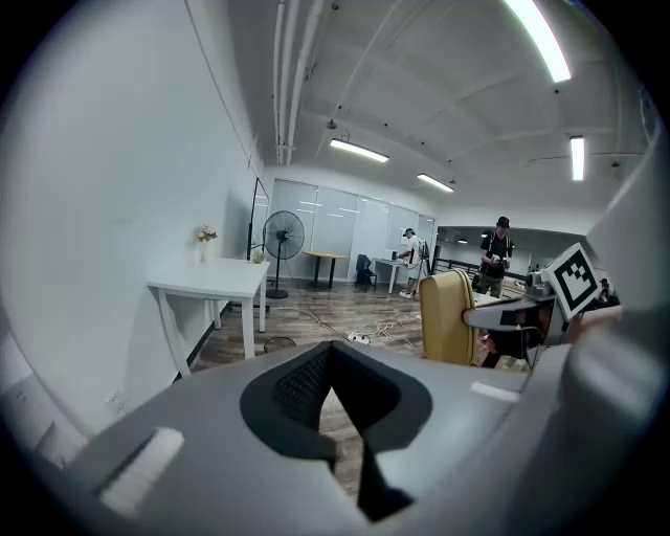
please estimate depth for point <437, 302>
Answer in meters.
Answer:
0.21
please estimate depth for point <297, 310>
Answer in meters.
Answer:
2.23
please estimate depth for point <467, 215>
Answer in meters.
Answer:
4.03
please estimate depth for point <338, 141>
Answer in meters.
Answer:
2.40
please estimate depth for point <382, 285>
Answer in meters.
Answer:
4.47
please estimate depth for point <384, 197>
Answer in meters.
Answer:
4.31
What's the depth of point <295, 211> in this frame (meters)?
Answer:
3.70
